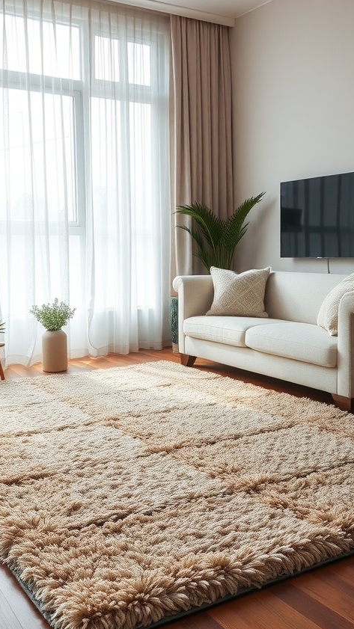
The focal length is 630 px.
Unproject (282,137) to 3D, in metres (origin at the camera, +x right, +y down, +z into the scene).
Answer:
(0.88, -1.47, 5.26)

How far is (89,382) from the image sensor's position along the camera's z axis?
4.19 m

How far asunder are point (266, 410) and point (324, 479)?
41.8 inches

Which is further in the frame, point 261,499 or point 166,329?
point 166,329

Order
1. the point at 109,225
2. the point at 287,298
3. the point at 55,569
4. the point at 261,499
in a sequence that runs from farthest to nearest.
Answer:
the point at 109,225
the point at 287,298
the point at 261,499
the point at 55,569

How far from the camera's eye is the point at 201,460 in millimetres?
2534

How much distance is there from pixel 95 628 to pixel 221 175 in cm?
486

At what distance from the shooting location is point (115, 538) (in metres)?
1.87

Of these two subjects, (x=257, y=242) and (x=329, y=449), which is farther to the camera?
(x=257, y=242)

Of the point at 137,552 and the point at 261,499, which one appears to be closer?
the point at 137,552

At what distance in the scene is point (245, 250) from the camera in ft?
19.1

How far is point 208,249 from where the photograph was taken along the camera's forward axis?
5.83m

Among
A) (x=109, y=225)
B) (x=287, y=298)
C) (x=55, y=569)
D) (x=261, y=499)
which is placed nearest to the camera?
(x=55, y=569)

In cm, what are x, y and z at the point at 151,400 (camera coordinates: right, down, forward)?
(-15, 49, 363)

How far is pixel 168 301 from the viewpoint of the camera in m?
5.78

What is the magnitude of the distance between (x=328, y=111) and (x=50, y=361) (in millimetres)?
2808

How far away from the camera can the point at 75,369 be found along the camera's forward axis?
15.7 ft

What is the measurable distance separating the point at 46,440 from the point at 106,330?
8.48 feet

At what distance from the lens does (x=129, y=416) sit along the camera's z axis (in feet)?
10.7

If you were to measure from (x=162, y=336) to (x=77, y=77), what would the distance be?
90.1 inches

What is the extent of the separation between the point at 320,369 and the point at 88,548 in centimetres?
201

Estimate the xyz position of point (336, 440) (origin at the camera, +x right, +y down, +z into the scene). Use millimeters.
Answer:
(705, 559, 2771)

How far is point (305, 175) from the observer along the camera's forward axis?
5.04m
